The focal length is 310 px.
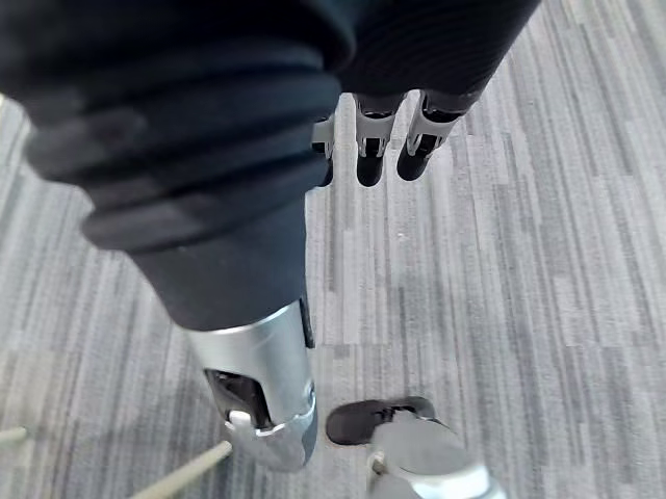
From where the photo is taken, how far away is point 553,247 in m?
0.648

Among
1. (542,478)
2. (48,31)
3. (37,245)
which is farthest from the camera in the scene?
(37,245)

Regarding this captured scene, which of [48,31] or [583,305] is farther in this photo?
[583,305]

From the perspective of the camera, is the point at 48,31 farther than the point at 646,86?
No

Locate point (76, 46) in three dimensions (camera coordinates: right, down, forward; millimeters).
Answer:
(-69, -60, 87)

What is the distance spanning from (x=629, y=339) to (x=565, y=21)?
2.772ft

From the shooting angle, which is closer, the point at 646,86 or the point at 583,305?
the point at 583,305

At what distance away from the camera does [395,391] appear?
22.84 inches

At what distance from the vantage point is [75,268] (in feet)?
2.236

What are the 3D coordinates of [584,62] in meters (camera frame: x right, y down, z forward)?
(0.665, -0.509, 0.792)

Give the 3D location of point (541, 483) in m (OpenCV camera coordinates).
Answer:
(0.368, 0.376, 0.526)

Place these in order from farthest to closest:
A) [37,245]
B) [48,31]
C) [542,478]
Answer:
[37,245]
[542,478]
[48,31]

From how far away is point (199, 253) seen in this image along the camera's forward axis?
0.456 feet

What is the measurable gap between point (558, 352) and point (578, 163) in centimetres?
42.9

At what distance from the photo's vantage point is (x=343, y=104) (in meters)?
0.793

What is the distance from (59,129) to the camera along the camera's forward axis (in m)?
0.103

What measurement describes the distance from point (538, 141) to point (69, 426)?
1.150 m

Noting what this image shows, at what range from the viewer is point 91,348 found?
0.629 meters

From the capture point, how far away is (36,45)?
0.277ft

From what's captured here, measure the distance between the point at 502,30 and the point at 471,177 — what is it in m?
0.718

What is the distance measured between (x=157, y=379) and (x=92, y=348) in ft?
0.510

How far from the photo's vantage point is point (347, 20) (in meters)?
0.074

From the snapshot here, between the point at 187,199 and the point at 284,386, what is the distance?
135 millimetres
